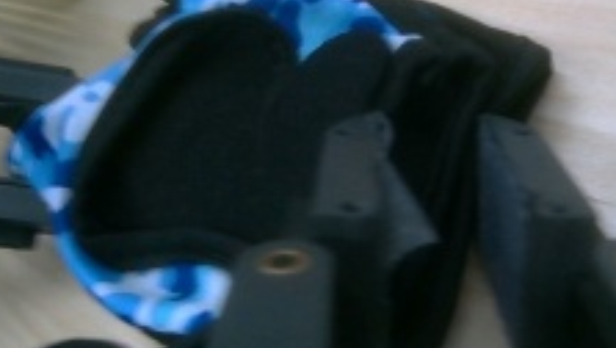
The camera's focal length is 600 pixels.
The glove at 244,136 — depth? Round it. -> About 10 centimeters
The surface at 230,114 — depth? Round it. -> About 11 centimeters
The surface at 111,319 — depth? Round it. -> About 15 centimeters
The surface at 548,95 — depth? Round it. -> About 11 centimeters
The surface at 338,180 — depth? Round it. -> About 8 centimeters
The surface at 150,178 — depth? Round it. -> About 12 centimeters
